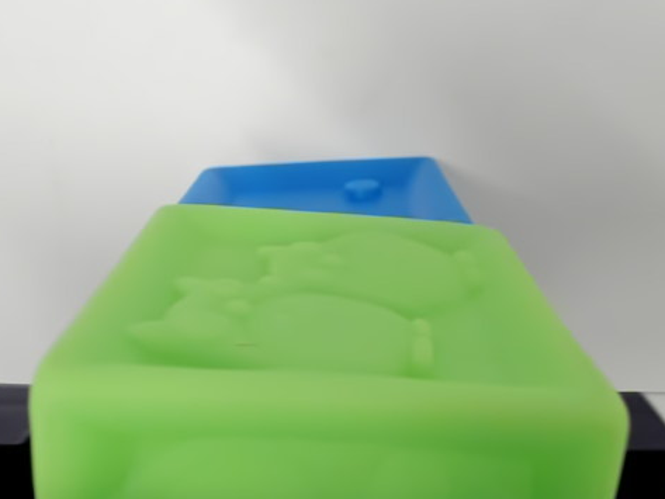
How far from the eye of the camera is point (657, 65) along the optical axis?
16.0 cm

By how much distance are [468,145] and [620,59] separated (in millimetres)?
38

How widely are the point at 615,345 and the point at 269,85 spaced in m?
0.107

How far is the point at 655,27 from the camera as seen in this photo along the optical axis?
15.7 cm

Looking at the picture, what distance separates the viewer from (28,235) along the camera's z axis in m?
0.172

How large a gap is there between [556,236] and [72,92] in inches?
4.66

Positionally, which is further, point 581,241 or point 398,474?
point 581,241

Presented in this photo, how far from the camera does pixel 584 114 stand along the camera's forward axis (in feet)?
0.535

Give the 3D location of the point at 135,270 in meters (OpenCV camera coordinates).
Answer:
(-0.025, 0.003, 0.089)

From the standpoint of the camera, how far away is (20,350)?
0.596 feet

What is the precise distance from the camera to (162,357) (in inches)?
2.94

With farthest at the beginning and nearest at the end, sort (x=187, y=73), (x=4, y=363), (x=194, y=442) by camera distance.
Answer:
(x=4, y=363) > (x=187, y=73) > (x=194, y=442)

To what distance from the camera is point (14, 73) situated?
0.161 meters

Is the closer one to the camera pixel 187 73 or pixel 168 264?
pixel 168 264

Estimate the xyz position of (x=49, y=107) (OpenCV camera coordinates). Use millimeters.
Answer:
(-65, -33, 163)

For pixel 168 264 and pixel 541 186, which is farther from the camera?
pixel 541 186

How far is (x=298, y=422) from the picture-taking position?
70mm

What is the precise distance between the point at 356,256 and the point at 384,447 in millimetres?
31

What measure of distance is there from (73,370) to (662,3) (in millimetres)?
145

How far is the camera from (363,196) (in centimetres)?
15.2

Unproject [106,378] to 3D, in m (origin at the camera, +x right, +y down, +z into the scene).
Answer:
(-0.022, 0.013, 0.070)

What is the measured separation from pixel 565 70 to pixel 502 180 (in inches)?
1.11

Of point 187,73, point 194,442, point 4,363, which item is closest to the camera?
point 194,442
